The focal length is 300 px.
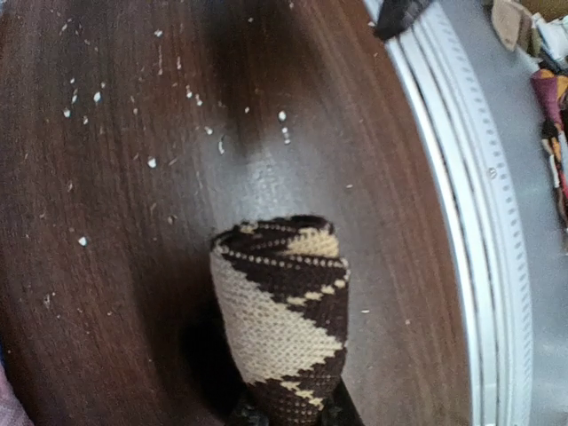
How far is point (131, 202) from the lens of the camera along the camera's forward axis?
10.5 cm

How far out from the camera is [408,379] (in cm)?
15.3

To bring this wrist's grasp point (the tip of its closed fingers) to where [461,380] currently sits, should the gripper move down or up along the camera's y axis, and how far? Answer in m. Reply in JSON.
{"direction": "down", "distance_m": 0.064}

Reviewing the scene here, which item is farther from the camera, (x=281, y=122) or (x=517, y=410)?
(x=517, y=410)

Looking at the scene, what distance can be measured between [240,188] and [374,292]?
8.6cm

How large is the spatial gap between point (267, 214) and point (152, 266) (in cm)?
5.3

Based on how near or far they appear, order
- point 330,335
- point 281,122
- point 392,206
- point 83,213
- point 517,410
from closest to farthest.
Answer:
point 330,335, point 83,213, point 281,122, point 392,206, point 517,410

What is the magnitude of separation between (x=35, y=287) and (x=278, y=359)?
3.82 inches

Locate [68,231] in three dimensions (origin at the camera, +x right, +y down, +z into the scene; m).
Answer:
(-0.085, 0.003, 0.092)

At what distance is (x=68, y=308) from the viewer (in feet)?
0.29

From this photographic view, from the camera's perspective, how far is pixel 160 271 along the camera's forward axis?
107 mm

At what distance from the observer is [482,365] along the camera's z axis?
19.0 cm

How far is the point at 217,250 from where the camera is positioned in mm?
69

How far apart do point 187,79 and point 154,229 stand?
0.228 ft

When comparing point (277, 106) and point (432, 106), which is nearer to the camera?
point (277, 106)

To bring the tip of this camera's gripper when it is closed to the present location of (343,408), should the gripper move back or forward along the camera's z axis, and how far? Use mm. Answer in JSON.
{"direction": "back", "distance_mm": 28}

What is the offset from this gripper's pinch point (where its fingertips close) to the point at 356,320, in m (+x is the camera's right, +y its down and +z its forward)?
(0.031, -0.004, 0.049)

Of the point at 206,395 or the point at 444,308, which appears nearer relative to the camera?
the point at 206,395

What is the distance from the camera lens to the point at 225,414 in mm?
108

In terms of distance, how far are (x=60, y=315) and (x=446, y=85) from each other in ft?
0.97

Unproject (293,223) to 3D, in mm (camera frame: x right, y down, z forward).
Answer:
(0, 0, 71)

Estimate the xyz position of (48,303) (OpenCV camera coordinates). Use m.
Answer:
(-0.092, 0.031, 0.085)

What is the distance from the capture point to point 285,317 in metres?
0.06

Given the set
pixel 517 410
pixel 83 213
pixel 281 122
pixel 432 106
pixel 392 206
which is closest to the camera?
pixel 83 213

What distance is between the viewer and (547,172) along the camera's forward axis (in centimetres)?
31.3

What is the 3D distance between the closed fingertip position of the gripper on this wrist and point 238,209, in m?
0.07

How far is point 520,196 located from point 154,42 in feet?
1.10
